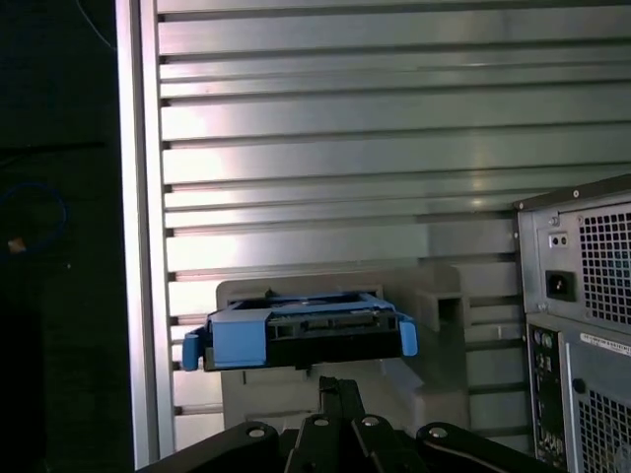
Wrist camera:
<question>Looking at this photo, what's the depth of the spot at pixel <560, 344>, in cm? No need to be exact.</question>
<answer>30 centimeters</answer>
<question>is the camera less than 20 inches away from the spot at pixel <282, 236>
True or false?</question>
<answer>True</answer>
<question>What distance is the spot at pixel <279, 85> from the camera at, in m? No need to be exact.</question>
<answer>0.36 meters</answer>
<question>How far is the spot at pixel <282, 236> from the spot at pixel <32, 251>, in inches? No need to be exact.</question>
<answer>44 inches</answer>
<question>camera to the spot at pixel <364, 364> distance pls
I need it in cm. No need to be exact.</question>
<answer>34 centimeters</answer>
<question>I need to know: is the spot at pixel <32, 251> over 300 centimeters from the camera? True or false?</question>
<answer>False</answer>
